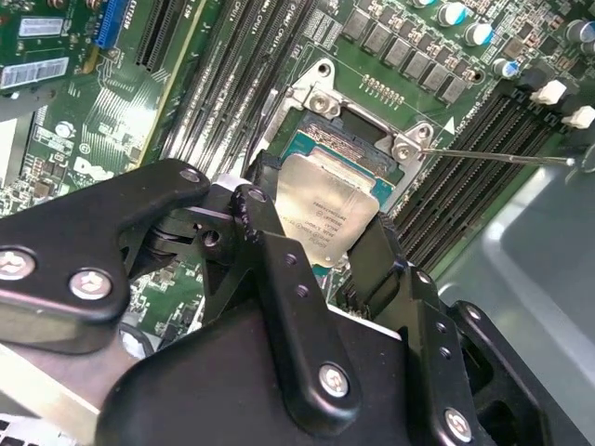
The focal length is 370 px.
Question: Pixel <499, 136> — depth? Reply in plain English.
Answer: Pixel <499, 136> is at a depth of 17.5 centimetres.

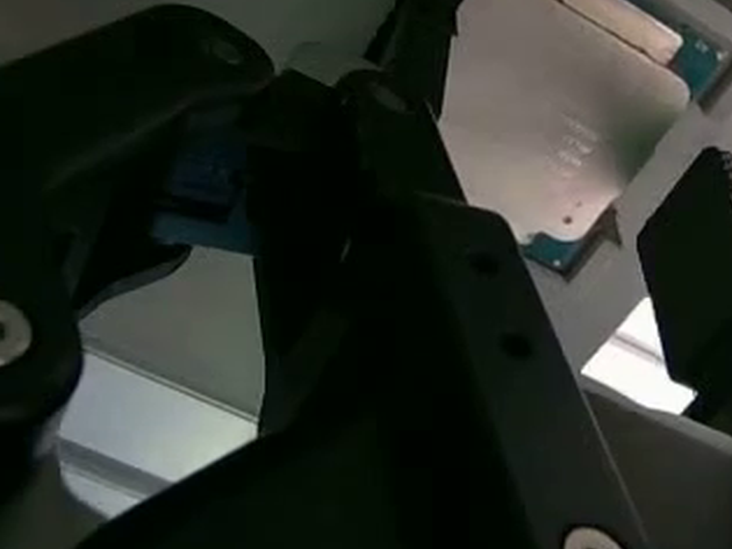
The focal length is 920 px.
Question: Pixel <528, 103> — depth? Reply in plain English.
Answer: Pixel <528, 103> is at a depth of 15.3 centimetres.

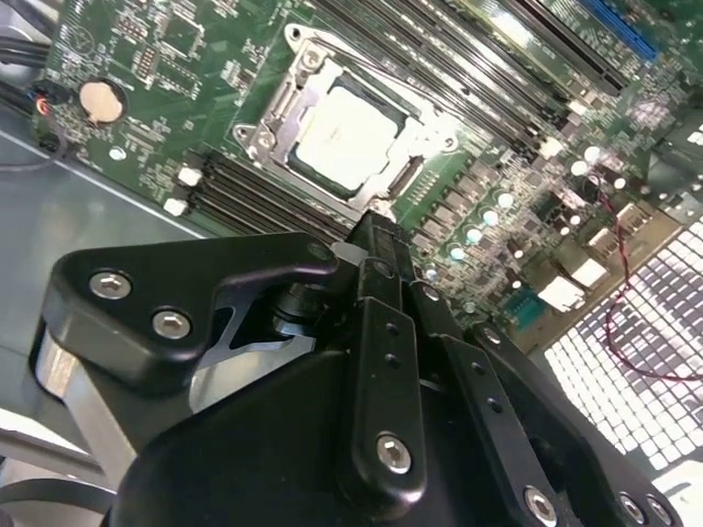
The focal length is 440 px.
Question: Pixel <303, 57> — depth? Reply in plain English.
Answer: Pixel <303, 57> is at a depth of 20.8 centimetres.

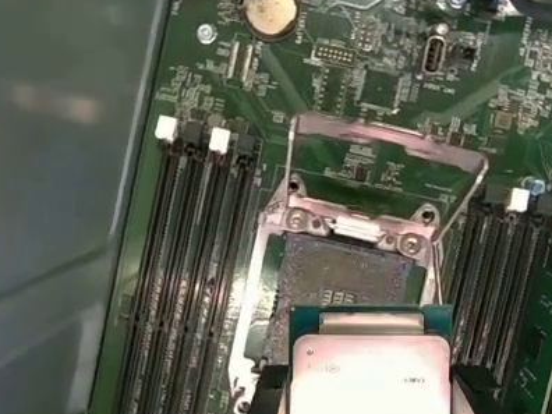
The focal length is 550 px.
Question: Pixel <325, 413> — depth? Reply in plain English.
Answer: Pixel <325, 413> is at a depth of 15.0 centimetres.

